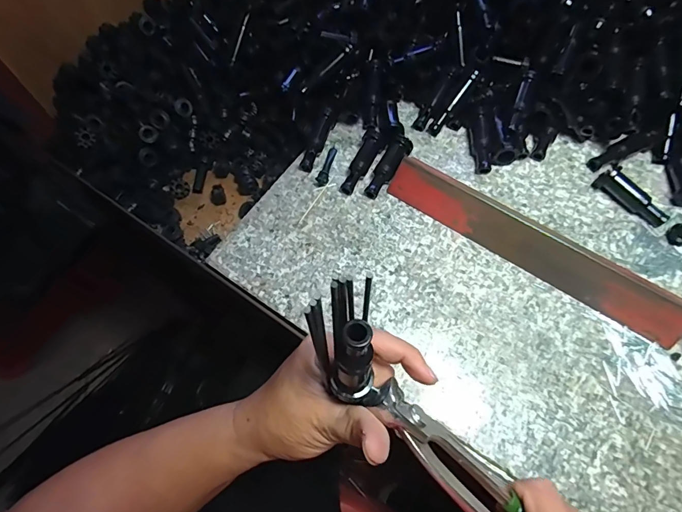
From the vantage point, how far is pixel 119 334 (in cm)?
118.0

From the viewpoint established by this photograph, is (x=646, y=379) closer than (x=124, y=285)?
Yes

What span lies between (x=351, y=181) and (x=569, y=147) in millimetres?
226

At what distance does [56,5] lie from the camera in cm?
39.0

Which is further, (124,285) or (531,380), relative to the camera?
(124,285)

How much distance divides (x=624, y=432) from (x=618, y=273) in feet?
0.386

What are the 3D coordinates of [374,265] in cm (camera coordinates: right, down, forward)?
(2.9, 0.8, 36.1)

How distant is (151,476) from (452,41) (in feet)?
1.551

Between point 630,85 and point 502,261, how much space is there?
0.663 feet

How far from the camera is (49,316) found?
109.3cm

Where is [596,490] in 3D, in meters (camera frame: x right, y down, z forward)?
(0.177, 0.163, 0.288)

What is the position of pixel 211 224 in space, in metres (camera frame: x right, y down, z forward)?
(-0.132, -0.033, 0.408)

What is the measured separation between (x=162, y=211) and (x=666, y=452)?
470 mm

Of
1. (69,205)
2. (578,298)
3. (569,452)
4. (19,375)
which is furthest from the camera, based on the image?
(19,375)

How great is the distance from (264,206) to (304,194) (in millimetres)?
40

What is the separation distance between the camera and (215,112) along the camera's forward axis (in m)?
0.422

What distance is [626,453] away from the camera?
298 mm

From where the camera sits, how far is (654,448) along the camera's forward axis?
300 mm

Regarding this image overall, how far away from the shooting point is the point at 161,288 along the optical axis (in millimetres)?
1212

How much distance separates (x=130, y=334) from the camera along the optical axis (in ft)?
3.908

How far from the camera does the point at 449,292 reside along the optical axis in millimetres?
350

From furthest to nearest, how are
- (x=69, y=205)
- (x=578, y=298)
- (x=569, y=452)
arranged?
1. (x=69, y=205)
2. (x=578, y=298)
3. (x=569, y=452)

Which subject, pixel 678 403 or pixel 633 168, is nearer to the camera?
pixel 678 403
